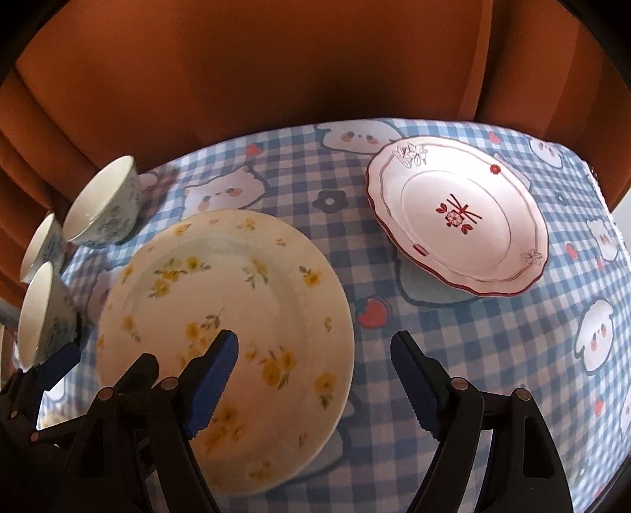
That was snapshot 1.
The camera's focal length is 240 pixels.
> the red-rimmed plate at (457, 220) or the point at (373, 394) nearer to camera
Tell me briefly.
Closer: the point at (373, 394)
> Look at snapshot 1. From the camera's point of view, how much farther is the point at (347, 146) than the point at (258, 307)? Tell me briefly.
Close to 9.1 centimeters.
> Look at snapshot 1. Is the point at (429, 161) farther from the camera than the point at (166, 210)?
no
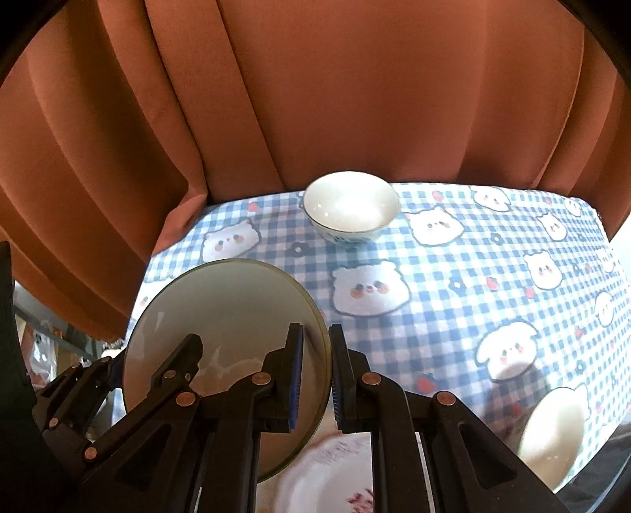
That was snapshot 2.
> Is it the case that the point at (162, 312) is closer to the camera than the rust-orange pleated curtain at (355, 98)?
yes
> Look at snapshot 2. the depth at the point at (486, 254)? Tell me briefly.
Its depth is about 31.3 centimeters.
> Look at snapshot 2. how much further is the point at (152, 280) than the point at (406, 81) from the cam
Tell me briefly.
The point at (152, 280) sits 10.4 centimeters further back.
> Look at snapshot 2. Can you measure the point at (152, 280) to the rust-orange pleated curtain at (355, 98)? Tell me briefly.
Roughly 43.0 centimeters.
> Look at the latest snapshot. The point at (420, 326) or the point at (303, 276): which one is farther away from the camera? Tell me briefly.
The point at (303, 276) is the more distant one.
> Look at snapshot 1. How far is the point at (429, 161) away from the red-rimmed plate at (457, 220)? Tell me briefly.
My estimate is 6.9 centimeters.
